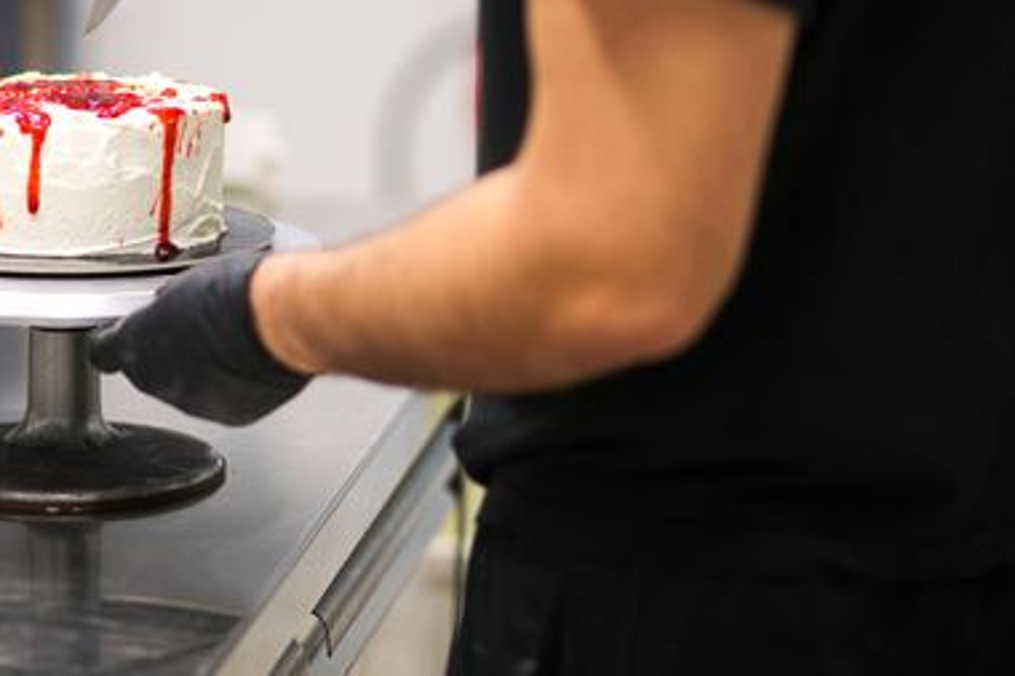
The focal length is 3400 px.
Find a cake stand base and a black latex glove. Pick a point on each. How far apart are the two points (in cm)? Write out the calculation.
Cake stand base: pixel (62, 450), depth: about 203.1 cm
Black latex glove: pixel (201, 346), depth: about 171.3 cm
Difference across the image: about 12.0 cm
Depth difference = 203.1 - 171.3 = 31.8 cm
Distance = sqrt(difference across the image^2 + depth difference^2) = sqrt(12.0^2 + 31.8^2) = 34.0 cm
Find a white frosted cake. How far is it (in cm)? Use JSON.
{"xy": [68, 164], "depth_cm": 197.6}
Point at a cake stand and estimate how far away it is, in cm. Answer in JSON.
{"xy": [57, 367], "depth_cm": 201.4}
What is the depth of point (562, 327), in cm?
152.9
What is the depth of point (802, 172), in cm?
162.0
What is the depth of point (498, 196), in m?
1.531
